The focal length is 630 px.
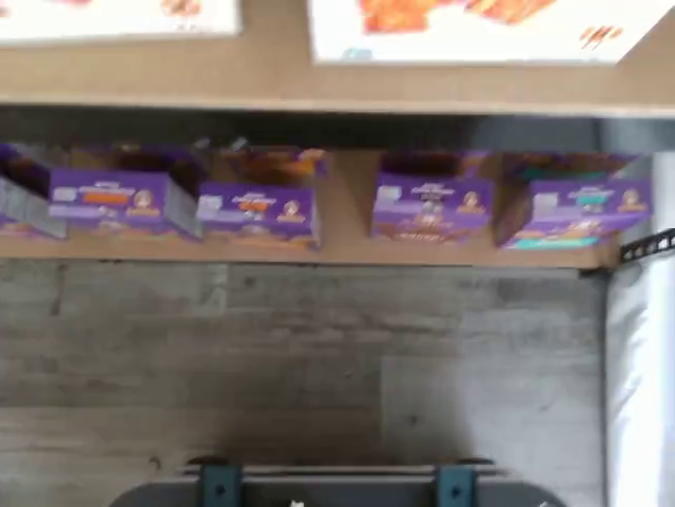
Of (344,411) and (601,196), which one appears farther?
(344,411)

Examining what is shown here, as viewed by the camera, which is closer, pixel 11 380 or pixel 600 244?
pixel 600 244

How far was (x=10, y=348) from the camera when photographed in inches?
40.15

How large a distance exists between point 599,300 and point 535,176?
0.849 ft

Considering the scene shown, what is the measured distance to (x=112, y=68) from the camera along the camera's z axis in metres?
0.303

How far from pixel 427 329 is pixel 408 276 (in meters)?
0.089

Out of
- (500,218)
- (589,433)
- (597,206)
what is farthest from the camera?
(589,433)

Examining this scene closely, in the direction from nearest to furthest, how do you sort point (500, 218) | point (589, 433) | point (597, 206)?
point (597, 206) → point (500, 218) → point (589, 433)

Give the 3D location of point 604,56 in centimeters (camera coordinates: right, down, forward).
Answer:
(11.7, -9.4, 28.9)

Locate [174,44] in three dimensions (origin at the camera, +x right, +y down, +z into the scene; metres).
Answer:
(-0.082, -0.104, 0.304)

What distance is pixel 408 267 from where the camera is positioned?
101.5cm

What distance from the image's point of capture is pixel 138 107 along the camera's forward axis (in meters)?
0.314

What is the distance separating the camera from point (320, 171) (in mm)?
924

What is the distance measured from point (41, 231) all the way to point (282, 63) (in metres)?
0.715

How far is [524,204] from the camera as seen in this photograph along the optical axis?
2.563ft

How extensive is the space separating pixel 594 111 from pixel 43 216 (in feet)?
2.567

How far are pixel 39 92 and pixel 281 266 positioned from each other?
0.723 m

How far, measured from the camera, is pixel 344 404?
0.993 m

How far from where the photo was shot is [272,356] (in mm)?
1005

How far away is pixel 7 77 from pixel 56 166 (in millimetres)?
667

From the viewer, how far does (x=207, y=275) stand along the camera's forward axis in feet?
3.353

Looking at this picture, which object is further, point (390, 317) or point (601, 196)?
point (390, 317)

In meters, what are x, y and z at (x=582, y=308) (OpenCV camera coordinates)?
(0.369, 0.068, 0.998)
